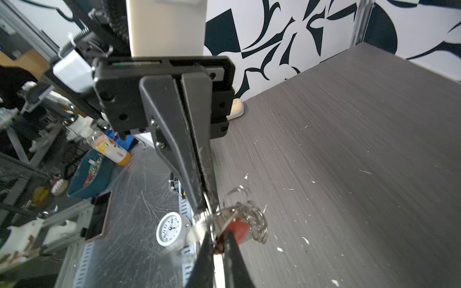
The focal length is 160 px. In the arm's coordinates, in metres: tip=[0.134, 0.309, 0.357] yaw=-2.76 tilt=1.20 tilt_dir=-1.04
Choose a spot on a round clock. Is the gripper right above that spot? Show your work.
Round clock: at (173, 226)
Going straight down, the gripper lands at: (277, 276)
Gap right in the image ≈ -0.246 m
Gap up in the image ≈ 0.107 m
Image right, in the arm's axes = (cos(yaw), sin(yaw)) = (cos(-2.76), sin(-2.76)) = (-0.928, -0.372)
Image up, in the arm's axes = (-sin(yaw), cos(yaw)) = (0.372, -0.928)
Move = gap right * image right + gap up * image up = -0.246 * (-0.928, -0.372) + 0.107 * (0.372, -0.928) = (0.268, -0.008) m
New position = tip + move = (0.134, 0.309) + (0.268, -0.008) = (0.402, 0.301) m
Length of the move = sqrt(0.268^2 + (-0.008)^2) = 0.268 m
Lined up (within 0.02 m)? 0.268 >= 0.02, so no
